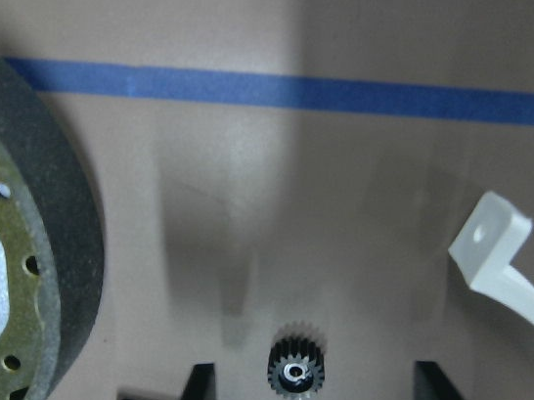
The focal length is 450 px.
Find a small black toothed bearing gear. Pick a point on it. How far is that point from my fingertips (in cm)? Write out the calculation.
Where the fingertips would meet: at (313, 382), depth: about 16.0 cm
Small black toothed bearing gear: at (296, 372), depth: about 17.4 cm
Ahead = object depth - fingertip depth = 17.4 - 16.0 = 1.4 cm
Right of the fingertips: about -0.5 cm
Down from the fingertips: about 0.1 cm
Total distance = sqrt(ahead^2 + right^2 + down^2) = sqrt(1.4^2 + (-0.5)^2 + 0.1^2) = 1.5 cm
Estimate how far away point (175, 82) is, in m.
0.15
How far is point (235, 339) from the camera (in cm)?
17.8
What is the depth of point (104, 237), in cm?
16.5
